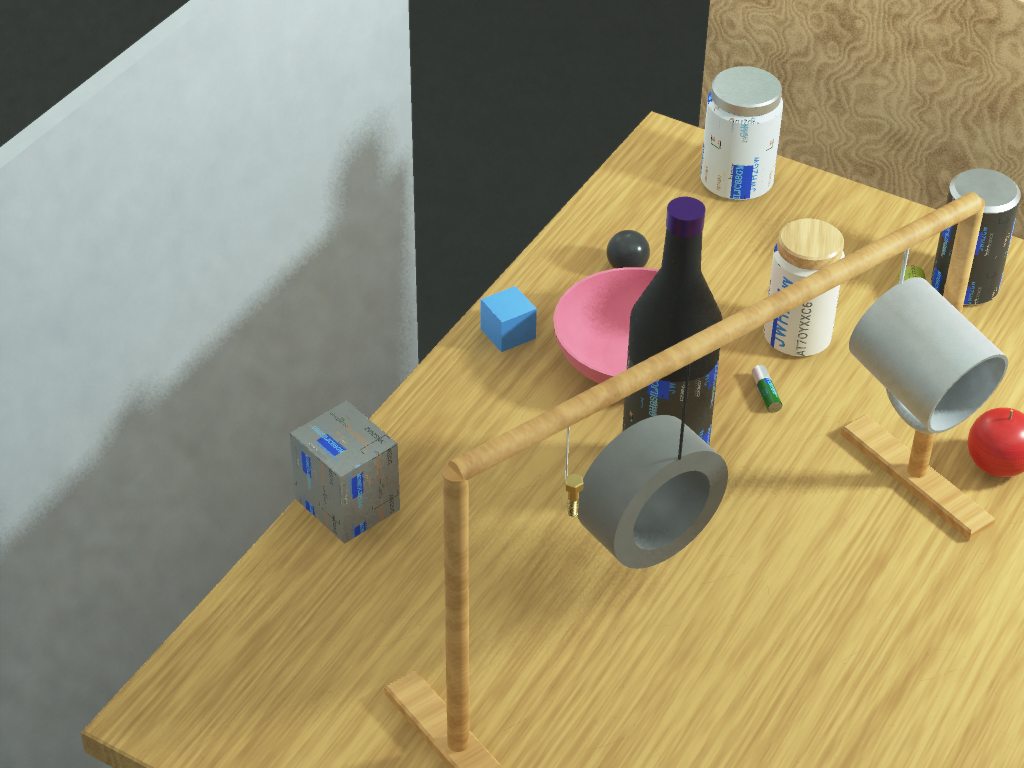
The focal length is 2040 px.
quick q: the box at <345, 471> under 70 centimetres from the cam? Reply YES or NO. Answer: NO.
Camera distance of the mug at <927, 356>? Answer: 155 centimetres.
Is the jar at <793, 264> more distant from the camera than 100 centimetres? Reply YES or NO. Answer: YES.
